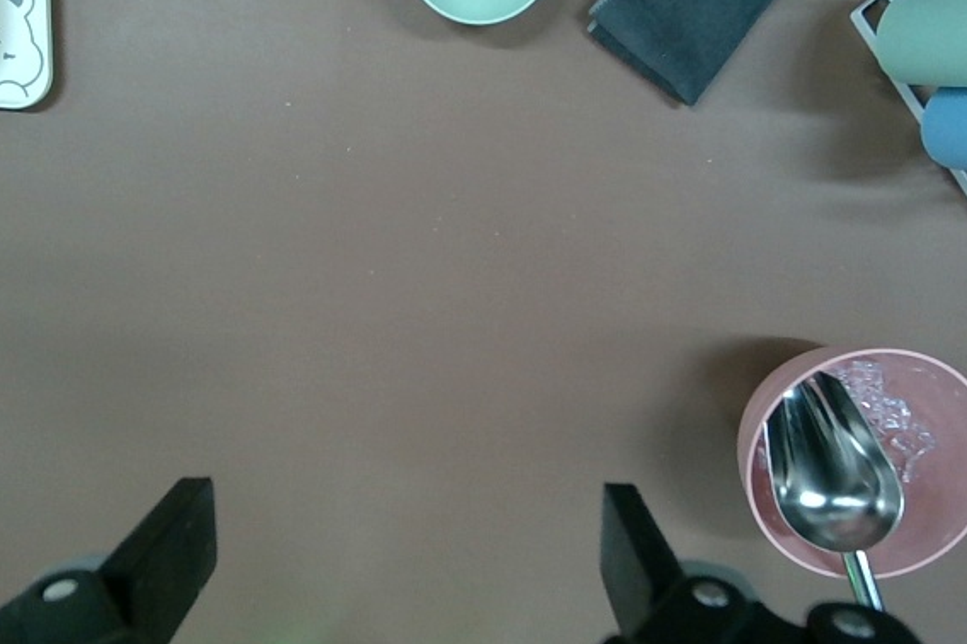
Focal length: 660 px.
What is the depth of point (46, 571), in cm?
65.8
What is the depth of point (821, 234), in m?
0.58
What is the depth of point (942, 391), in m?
0.54
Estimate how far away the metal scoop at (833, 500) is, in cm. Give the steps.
Actual size ≈ 9.9 cm
Edges: (791, 526), (890, 467)
Size in pixels = √((890 − 791)² + (526 − 467)²) = 115 px
Depth = focal length × actual size / size in pixels = 660 × 9.9 / 115 = 56.8 cm
